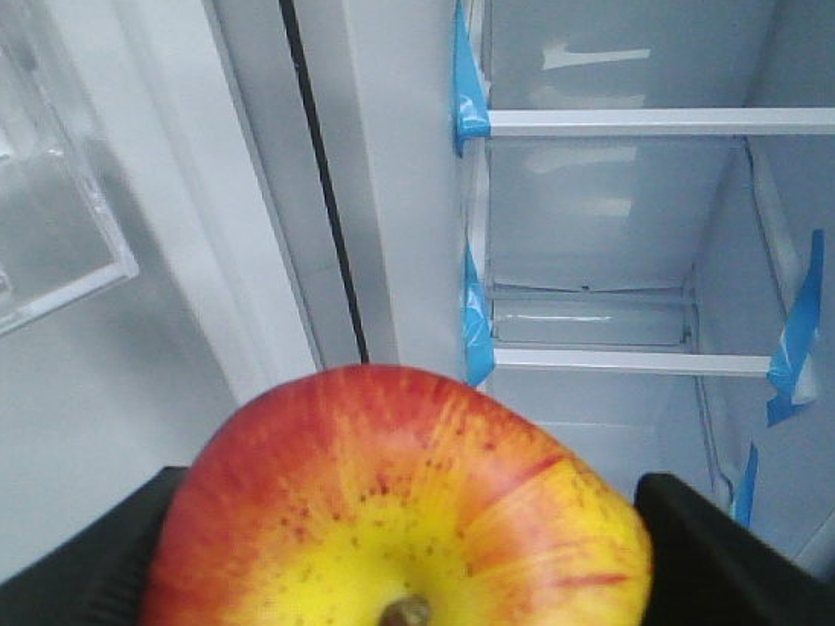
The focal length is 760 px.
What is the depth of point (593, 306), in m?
1.057
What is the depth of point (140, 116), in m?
0.200
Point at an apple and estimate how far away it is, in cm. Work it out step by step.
Position in the image: (401, 559)
Edges: (159, 545), (649, 545)
Span in the image = 649 − 159 = 490 px
Real span ≈ 6.3 cm
Depth = focal length × real span / span in the image = 760 × 6.3 / 490 = 9.8 cm
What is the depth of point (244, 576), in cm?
8.8
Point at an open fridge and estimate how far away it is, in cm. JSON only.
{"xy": [622, 207], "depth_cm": 96.1}
